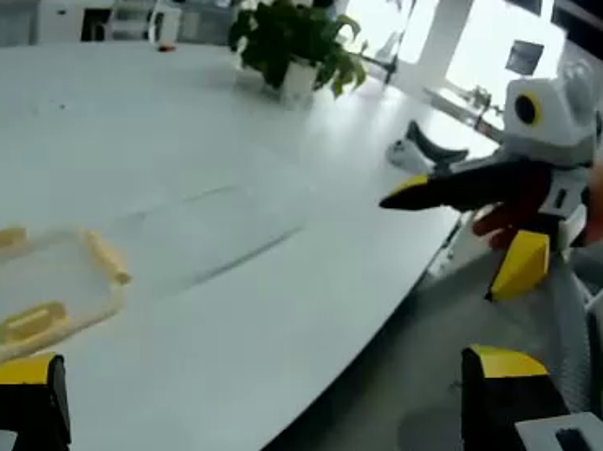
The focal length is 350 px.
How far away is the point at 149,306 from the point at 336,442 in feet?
0.61

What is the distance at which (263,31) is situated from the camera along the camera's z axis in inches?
29.56

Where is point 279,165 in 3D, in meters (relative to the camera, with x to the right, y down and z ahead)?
(-0.035, -0.097, 0.554)

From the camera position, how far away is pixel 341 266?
15.72 inches

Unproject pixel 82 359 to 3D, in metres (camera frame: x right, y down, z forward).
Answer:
(-0.155, 0.102, 0.202)

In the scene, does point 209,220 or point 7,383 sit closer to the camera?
point 7,383

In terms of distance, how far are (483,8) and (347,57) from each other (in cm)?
518.5

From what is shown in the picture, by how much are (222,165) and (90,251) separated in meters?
0.26

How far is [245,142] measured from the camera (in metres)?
0.58

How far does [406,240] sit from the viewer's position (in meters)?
0.50

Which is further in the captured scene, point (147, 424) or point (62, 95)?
point (62, 95)

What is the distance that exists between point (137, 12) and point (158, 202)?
2.83 m

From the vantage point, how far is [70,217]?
0.30 m

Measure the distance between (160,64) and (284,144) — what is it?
517mm

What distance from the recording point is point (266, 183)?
19.52 inches

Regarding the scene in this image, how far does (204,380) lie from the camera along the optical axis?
0.23 metres

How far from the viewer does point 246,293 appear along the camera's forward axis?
0.32m

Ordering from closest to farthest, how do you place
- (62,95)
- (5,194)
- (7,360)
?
(7,360) < (5,194) < (62,95)

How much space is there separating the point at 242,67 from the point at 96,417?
1072 mm

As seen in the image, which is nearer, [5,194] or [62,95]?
[5,194]

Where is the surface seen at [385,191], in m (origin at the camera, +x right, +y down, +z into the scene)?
(0.152, -0.060, 0.612)

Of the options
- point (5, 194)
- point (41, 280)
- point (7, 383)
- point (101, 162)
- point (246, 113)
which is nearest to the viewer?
point (7, 383)

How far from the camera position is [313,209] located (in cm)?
48.0
